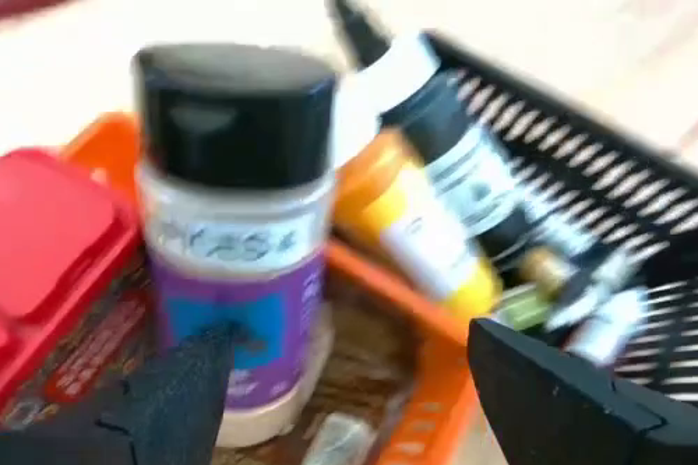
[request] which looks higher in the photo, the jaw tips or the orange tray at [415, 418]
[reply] the jaw tips
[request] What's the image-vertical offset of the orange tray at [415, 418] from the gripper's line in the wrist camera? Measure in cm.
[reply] down: 3.1 centimetres
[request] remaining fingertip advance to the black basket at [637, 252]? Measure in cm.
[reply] 6.4 centimetres
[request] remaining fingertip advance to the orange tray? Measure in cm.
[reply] 0.8 centimetres
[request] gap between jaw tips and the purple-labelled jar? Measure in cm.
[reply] 3.9 centimetres
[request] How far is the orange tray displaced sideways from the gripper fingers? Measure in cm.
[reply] right: 2.1 centimetres
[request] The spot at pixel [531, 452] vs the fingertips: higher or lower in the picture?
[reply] lower
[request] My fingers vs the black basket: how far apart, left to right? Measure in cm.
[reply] right: 11.6 centimetres
